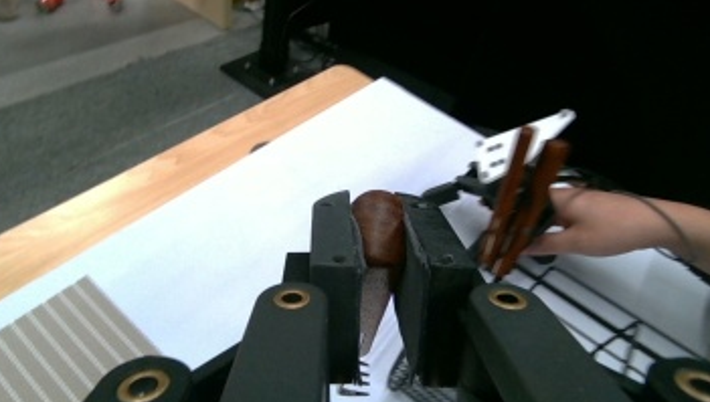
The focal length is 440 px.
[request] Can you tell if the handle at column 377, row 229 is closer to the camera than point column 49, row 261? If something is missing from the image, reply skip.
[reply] yes
